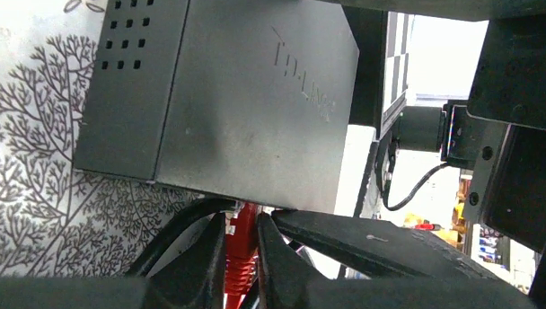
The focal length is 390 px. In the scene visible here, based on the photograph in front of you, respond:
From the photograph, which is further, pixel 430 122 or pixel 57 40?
pixel 430 122

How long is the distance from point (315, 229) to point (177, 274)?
0.071 meters

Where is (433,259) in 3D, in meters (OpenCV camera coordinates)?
(0.057, 0.037, 0.139)

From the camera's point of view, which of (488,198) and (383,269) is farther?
(488,198)

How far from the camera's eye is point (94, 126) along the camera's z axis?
0.086 metres

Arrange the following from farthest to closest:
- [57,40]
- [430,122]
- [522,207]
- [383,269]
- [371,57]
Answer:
[430,122] → [371,57] → [522,207] → [383,269] → [57,40]

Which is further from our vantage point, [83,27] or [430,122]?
[430,122]

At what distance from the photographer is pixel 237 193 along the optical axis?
0.112 metres

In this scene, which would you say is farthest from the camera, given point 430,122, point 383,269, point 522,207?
point 430,122

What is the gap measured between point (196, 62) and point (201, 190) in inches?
1.22

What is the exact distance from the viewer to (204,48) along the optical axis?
8.8 cm

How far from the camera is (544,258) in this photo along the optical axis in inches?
5.09

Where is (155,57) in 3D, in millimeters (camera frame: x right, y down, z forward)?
(-25, -21, 83)

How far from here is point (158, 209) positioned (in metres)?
0.117

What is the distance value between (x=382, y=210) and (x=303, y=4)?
18.67 inches

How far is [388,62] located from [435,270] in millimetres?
164

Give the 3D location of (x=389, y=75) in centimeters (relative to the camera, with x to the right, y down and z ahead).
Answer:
(8.0, -5.4, 27.3)

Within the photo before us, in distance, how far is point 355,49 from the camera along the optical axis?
22.4 centimetres

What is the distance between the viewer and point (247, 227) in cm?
14.0

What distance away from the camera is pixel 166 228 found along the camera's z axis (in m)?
0.119

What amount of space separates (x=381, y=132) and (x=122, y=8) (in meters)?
0.207

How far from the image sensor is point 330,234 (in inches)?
5.60

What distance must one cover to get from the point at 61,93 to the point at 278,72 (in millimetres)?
67
